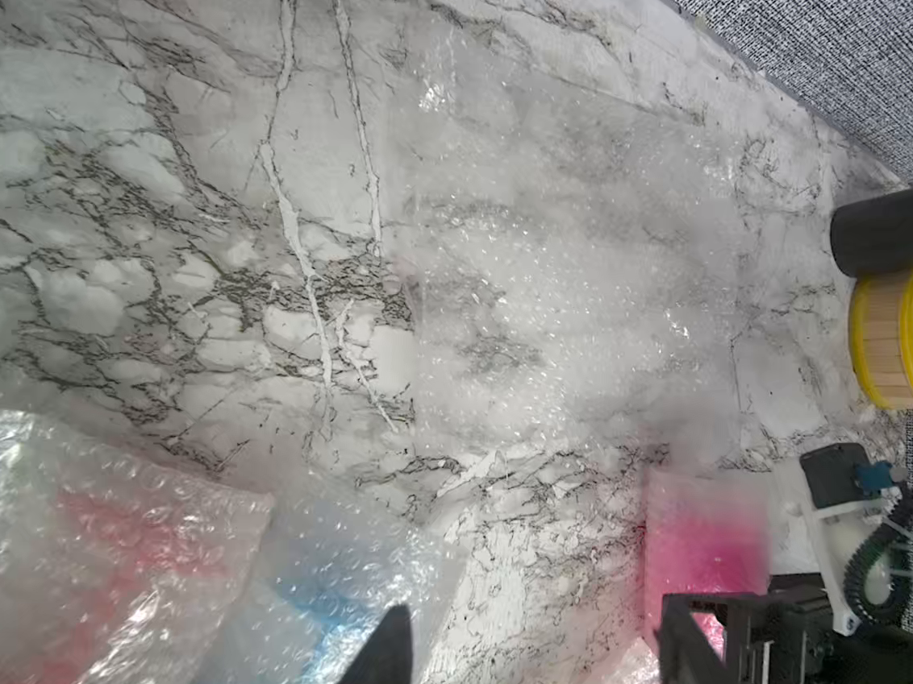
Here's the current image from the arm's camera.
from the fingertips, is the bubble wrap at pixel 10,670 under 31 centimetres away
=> Yes.
